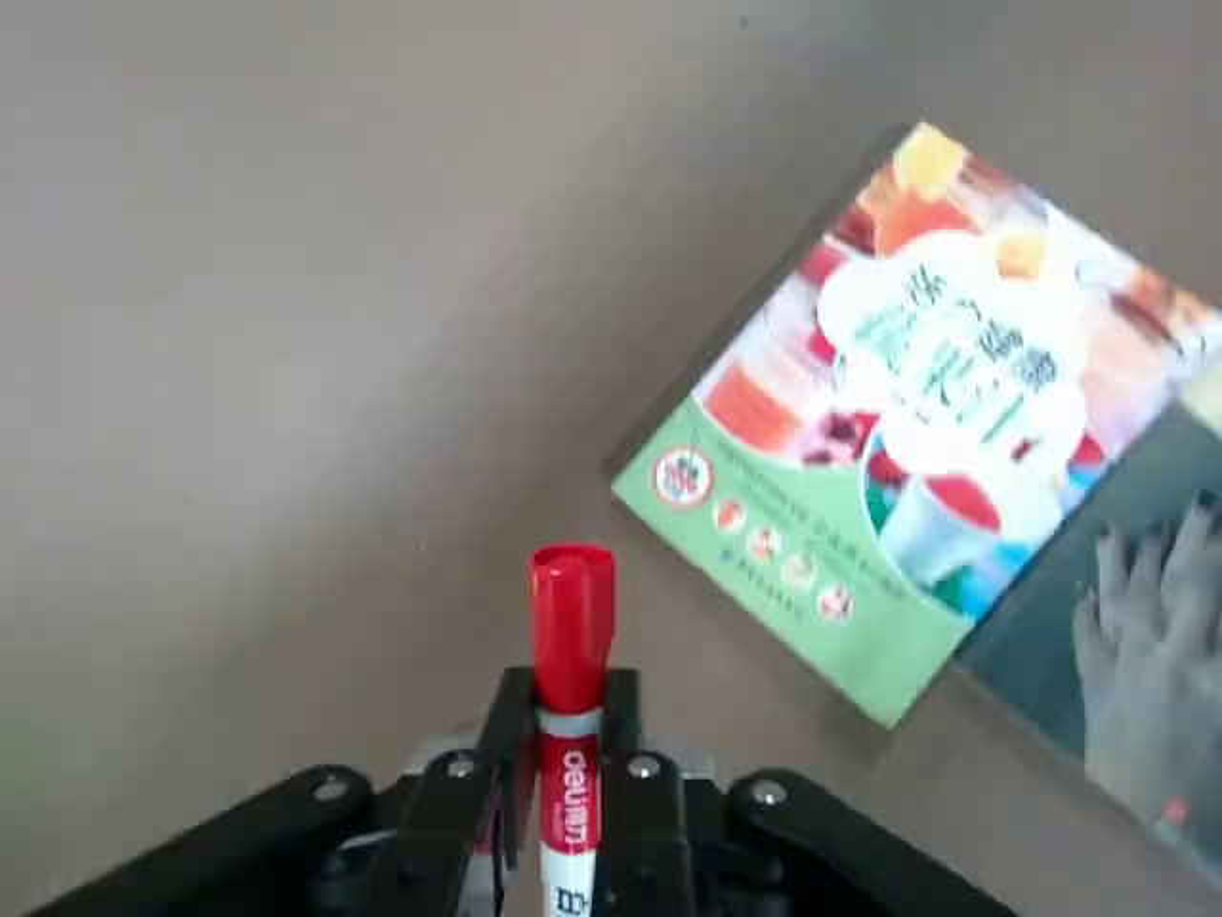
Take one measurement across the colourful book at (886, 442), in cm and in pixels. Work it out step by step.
Actual size ~ 24.2 cm
Opposite edges: (745, 606), (1077, 222)
Apparent size = sqrt((1077 - 745)**2 + (606 - 222)**2) = 508 px
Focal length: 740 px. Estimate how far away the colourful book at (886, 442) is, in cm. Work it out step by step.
Depth = focal length * actual size / apparent size = 740 * 24.2 / 508 = 35.3 cm
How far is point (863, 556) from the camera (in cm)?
34.9
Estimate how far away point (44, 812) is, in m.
0.41
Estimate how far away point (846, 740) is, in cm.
35.9
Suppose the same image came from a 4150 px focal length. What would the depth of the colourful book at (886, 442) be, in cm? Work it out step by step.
Depth = focal length * actual size / apparent size = 4150 * 24.2 / 508 = 197.7 cm
